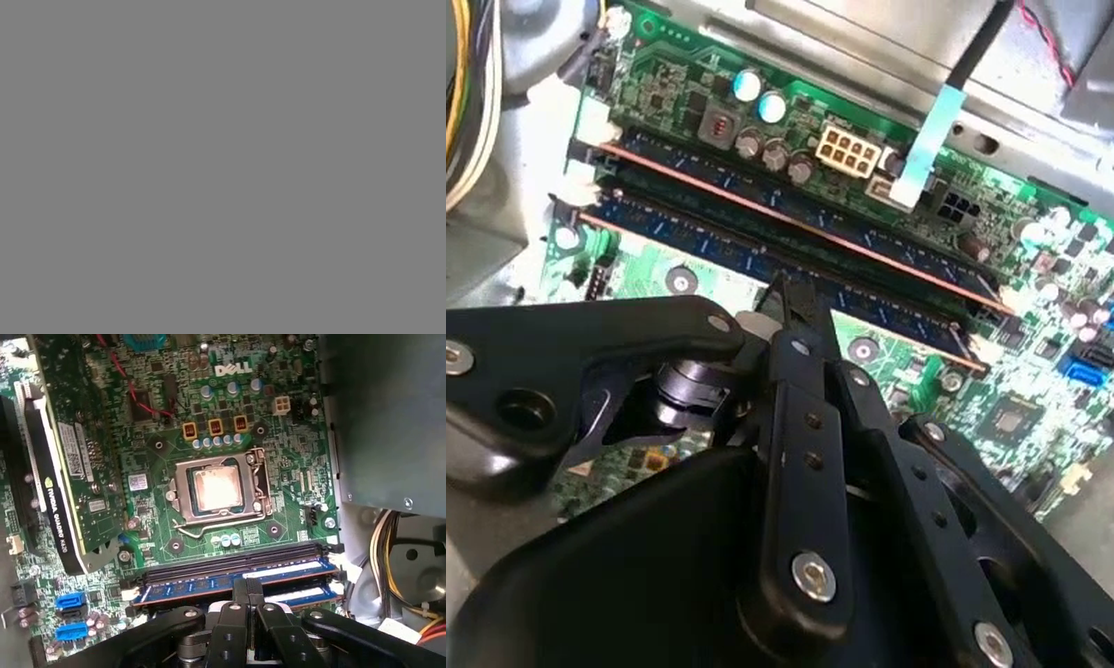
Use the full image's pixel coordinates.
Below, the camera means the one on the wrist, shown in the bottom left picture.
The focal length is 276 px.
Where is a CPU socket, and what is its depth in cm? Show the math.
Location: (215, 490)
Edge pixels: (171, 503), (268, 485)
Span in the image = sqrt((268 - 171)^2 + (503 - 485)^2) = 99 px
True span: about 7.3 cm
Depth = focal length * true span / span in the image = 276 * 7.3 / 99 = 20.4 cm
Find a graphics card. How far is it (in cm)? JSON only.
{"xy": [52, 473], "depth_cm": 12.9}
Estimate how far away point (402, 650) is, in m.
0.08
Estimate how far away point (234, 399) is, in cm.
19.9
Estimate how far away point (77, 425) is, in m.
0.15
